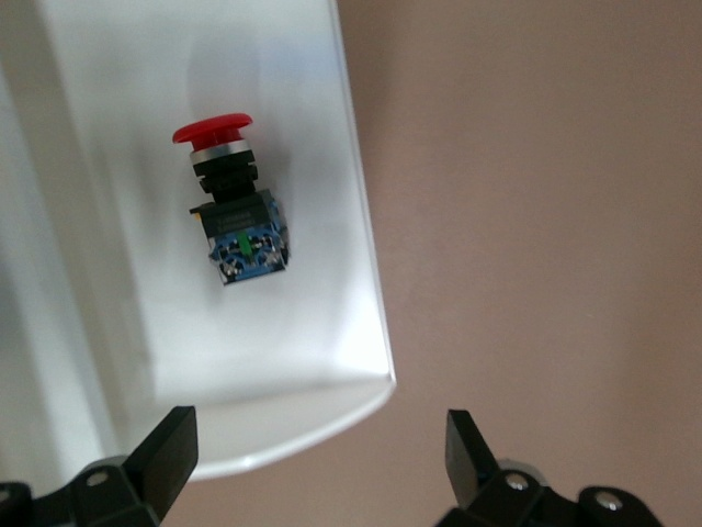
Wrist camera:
### Estimate, in the real 3D scene, the distance from the point at (336, 192) to the red button @ (233, 209). Say it as you would aloud.
Five centimetres

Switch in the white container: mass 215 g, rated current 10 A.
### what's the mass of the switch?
215 g

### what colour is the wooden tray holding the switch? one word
White, though it doesn't look wooden.

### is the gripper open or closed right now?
It's open, with a wide gap between the two fingers.

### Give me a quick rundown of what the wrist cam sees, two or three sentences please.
A push-button switch with a red mushroom-shaped head and a black and blue body is lying in a smooth white container. The container sits on a plain brownish surface. Two black gripper fingers show at the bottom of the frame.

